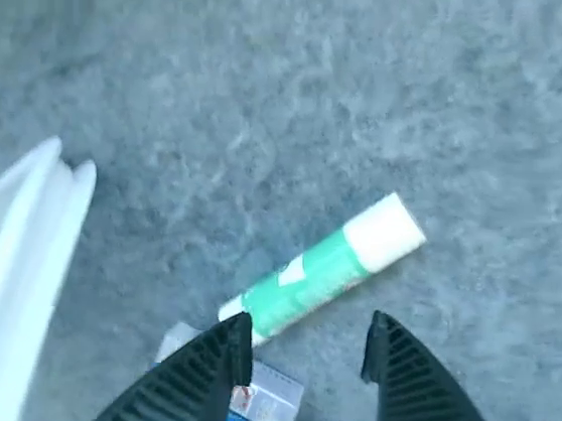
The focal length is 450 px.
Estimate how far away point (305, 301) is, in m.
0.165
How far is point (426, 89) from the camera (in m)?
0.157
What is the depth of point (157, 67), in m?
0.182
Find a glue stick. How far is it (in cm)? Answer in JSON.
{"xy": [382, 234], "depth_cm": 15.3}
